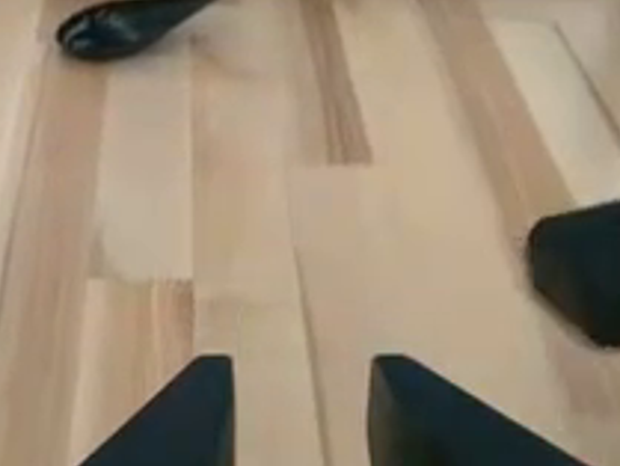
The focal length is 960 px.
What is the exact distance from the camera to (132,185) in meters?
0.442

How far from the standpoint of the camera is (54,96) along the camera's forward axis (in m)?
0.493

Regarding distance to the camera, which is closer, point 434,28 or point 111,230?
point 111,230

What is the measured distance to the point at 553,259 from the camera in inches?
11.24

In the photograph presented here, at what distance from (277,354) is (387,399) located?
0.903 feet

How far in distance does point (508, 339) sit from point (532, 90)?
19.3cm

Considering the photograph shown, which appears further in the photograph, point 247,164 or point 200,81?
point 200,81

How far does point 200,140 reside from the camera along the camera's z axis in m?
0.474

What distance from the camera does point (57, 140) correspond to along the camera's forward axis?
18.24 inches

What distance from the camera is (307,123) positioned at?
0.494 meters

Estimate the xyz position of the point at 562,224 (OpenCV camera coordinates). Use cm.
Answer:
(7.4, -0.3, 29.3)

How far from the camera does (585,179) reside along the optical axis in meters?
0.478

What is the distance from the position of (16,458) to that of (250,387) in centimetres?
8.8

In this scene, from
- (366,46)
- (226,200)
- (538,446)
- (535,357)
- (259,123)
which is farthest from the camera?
(366,46)

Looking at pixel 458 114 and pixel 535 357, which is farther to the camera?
pixel 458 114

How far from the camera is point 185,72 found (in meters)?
0.519

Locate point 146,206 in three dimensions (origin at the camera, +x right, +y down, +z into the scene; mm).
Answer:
(-75, -12, 432)

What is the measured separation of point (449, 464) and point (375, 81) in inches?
18.15

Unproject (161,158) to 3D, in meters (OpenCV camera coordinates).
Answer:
(-0.072, -0.036, 0.458)

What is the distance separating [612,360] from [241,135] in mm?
203

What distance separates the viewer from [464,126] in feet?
1.652

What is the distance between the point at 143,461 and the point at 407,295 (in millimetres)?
331

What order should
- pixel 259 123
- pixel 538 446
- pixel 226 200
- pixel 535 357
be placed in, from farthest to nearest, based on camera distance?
pixel 259 123 > pixel 226 200 > pixel 535 357 > pixel 538 446
